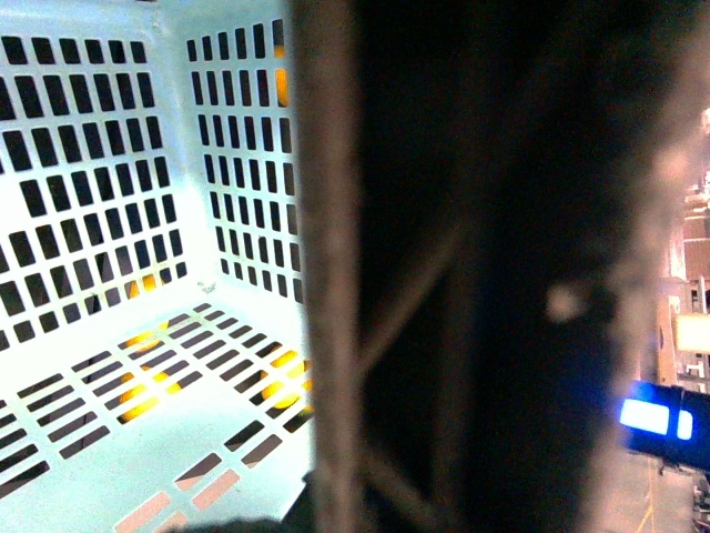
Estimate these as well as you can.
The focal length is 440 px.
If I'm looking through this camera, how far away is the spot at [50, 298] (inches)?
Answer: Approx. 10.9 inches
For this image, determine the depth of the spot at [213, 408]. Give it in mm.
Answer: Approx. 263 millimeters
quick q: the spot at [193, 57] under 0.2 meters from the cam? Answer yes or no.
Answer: No
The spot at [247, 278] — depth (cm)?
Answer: Approx. 32.0 centimeters
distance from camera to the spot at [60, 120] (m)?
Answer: Approx. 0.255 meters
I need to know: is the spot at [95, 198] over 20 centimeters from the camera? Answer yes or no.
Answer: Yes
